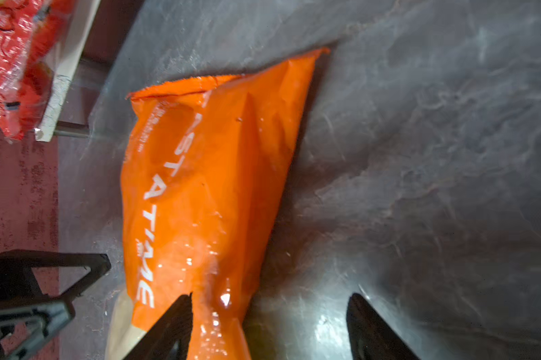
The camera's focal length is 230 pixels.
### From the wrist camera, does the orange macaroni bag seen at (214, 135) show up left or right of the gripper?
left

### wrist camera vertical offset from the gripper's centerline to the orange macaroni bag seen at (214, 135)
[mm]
53 up

